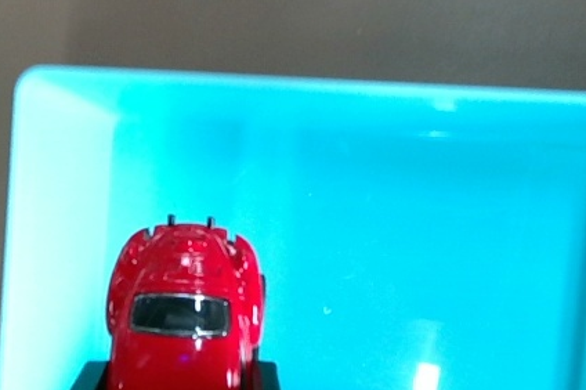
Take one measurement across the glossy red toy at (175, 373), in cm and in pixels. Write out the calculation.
True span: about 3.8 cm
Edge pixels: (107, 371), (251, 377)
Span in the image = sqrt((251 - 107)^2 + (377 - 371)^2) = 144 px
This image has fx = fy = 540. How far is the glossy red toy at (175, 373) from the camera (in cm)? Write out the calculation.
Depth = focal length * true span / span in the image = 540 * 3.8 / 144 = 14.2 cm
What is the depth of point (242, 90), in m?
0.27
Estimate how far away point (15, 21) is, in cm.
34.3
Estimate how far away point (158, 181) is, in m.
0.33
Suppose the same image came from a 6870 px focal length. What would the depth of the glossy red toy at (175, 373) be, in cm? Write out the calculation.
Depth = focal length * true span / span in the image = 6870 * 3.8 / 144 = 181.3 cm
